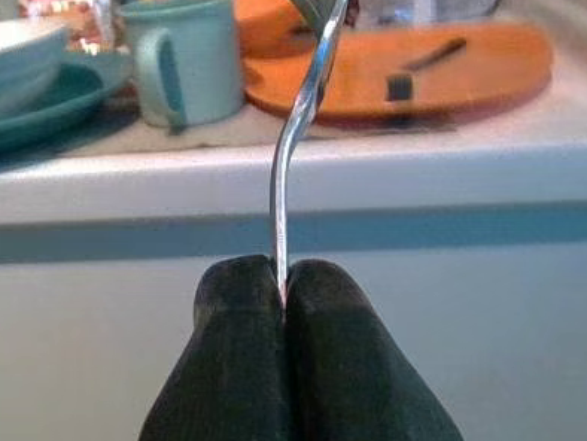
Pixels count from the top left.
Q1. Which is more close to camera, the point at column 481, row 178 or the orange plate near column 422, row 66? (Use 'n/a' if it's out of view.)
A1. the point at column 481, row 178

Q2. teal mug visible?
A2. yes

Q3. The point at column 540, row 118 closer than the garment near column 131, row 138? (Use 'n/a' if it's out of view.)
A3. n/a

